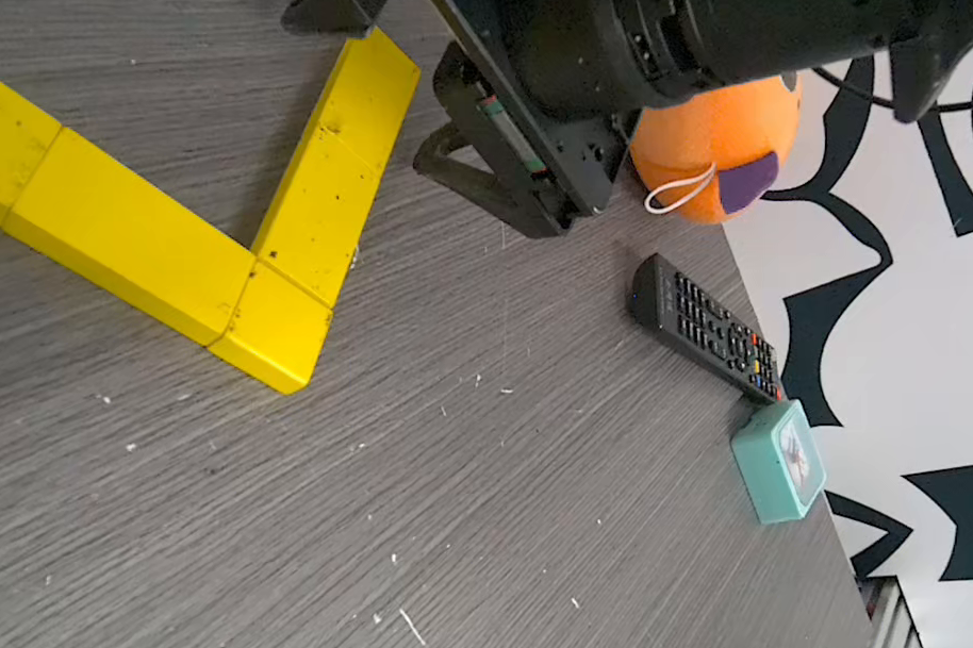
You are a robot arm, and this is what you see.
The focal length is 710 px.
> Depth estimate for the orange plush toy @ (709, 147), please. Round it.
Somewhere near 15 inches.
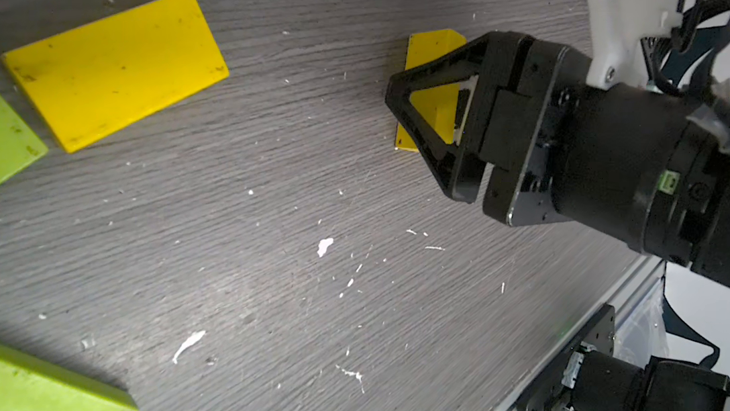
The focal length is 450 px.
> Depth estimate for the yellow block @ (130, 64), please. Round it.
Somewhere near 6 inches.
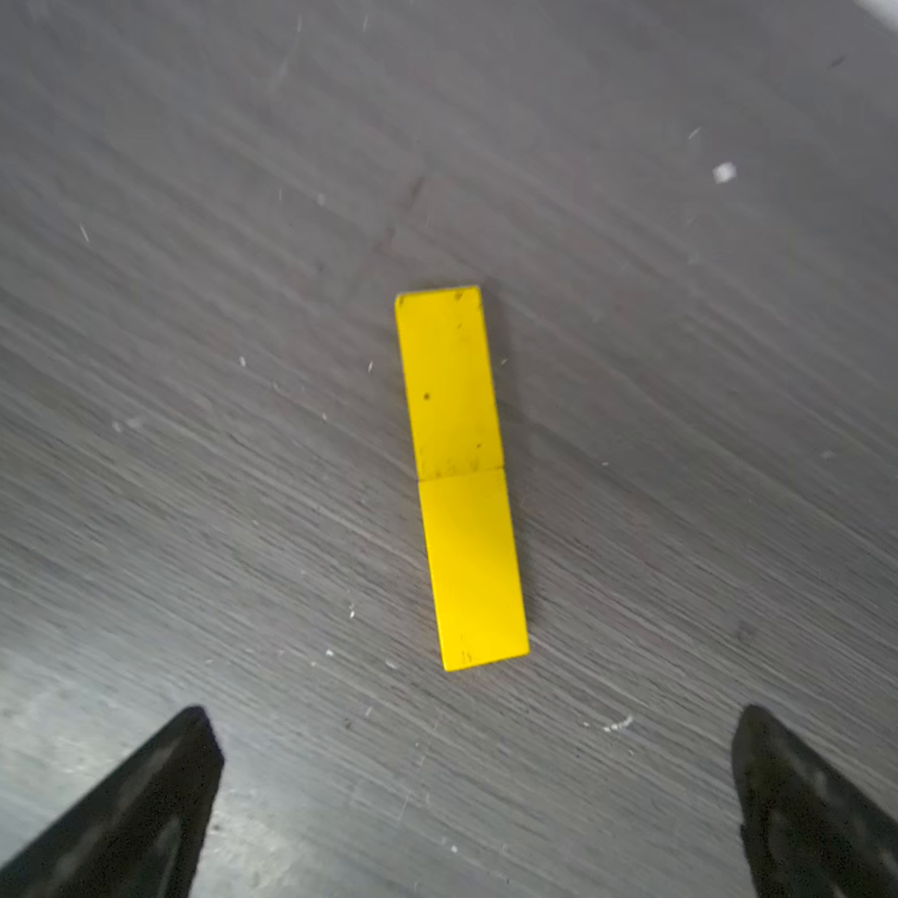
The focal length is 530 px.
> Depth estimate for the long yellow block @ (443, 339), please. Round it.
Somewhere near 7 inches.
